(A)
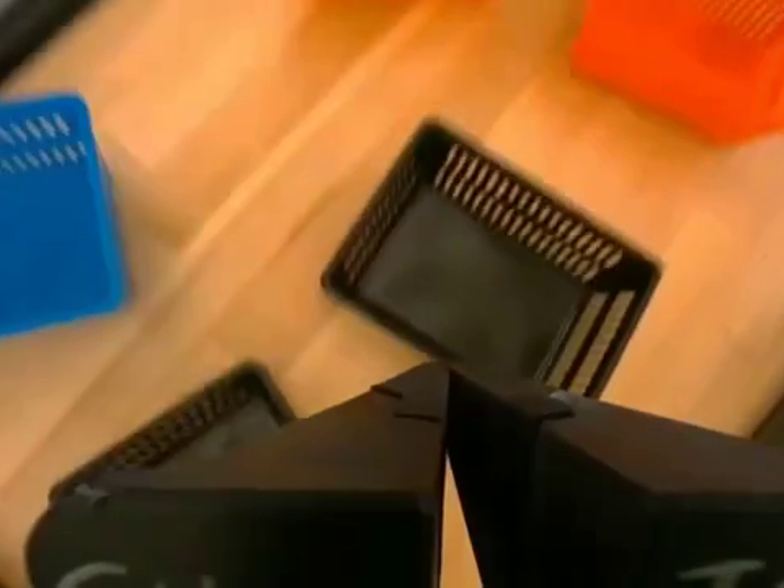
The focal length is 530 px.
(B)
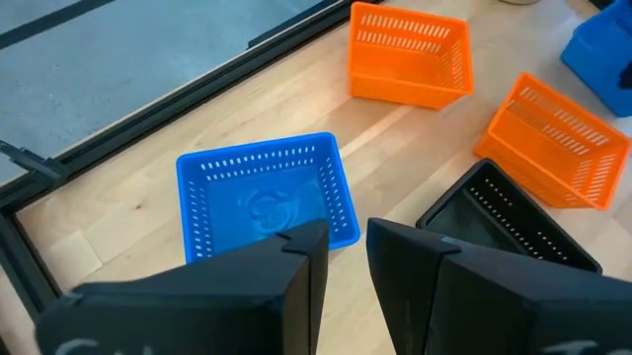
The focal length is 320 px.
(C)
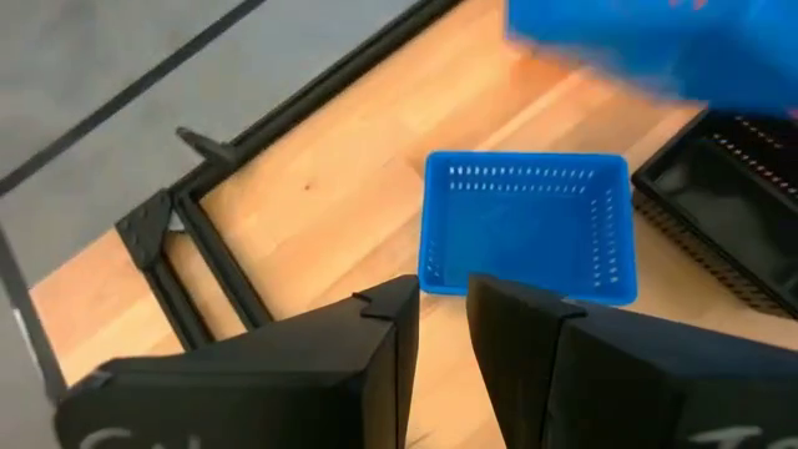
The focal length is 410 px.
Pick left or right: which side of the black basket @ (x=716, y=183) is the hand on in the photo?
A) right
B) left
B
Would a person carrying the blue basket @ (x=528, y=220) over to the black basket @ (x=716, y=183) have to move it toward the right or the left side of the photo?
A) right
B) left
A
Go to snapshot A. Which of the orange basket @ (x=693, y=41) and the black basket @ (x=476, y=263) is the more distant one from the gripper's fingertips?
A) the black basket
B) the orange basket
B
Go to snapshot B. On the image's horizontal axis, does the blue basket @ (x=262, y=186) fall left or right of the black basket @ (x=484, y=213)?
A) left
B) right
A
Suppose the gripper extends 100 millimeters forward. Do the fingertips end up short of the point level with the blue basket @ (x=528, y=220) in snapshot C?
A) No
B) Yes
B
